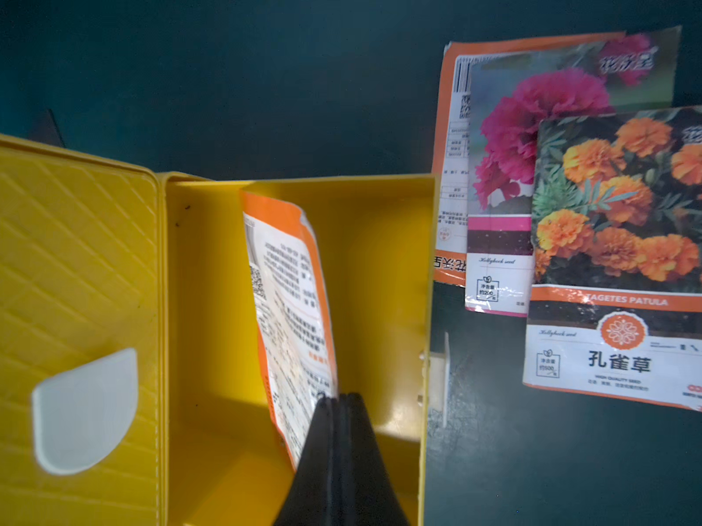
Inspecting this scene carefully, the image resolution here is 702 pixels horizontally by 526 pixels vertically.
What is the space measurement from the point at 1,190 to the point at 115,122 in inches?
13.86

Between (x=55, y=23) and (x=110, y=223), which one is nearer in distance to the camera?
(x=110, y=223)

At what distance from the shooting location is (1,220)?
9.3 cm

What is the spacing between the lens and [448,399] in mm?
256

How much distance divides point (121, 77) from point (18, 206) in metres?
0.364

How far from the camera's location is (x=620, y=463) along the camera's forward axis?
225 millimetres

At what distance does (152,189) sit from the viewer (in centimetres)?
14.4

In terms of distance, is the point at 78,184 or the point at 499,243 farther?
the point at 499,243

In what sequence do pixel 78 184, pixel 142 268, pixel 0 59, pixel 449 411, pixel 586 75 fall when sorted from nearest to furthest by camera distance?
pixel 78 184 → pixel 142 268 → pixel 586 75 → pixel 449 411 → pixel 0 59

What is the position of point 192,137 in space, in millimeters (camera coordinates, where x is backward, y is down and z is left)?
(-315, -133, 180)

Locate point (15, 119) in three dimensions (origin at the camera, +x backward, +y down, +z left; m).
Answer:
(-0.428, -0.219, 0.552)

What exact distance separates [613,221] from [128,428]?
304 millimetres

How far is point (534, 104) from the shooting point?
216 millimetres

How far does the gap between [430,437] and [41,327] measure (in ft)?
0.887

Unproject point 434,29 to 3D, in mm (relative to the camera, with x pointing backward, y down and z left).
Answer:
(-234, -173, -65)

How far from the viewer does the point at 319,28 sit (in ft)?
0.855

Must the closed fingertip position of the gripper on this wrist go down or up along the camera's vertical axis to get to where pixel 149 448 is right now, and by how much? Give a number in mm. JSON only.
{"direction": "down", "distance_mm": 43}

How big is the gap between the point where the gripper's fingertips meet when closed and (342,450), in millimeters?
23

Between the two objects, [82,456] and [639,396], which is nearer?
[82,456]

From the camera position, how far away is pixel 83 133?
37.5 centimetres

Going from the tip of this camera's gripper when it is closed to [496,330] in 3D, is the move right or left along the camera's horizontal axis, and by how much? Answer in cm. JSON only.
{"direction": "right", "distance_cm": 11.4}

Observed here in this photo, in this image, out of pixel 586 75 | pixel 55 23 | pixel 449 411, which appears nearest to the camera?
pixel 586 75

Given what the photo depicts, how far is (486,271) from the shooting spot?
23.5 centimetres

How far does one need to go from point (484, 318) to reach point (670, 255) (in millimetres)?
114

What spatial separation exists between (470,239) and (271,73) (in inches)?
9.31

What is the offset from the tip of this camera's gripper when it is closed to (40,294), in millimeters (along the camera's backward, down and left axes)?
(-8, -36, 116)

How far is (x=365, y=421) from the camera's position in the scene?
8.1 centimetres
